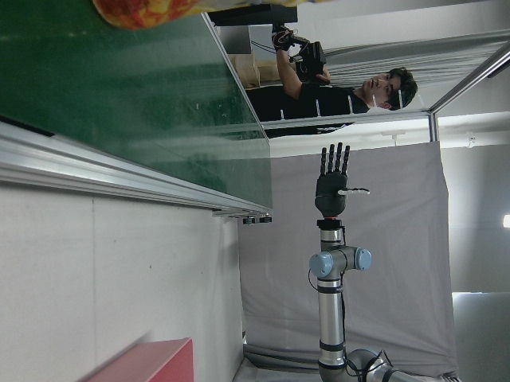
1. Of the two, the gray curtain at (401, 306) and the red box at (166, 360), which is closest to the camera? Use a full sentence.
Of the gray curtain at (401, 306) and the red box at (166, 360), the camera is closer to the red box.
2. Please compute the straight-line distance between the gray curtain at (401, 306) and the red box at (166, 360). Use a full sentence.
The distance of the gray curtain at (401, 306) from the red box at (166, 360) is about 1.324 m.
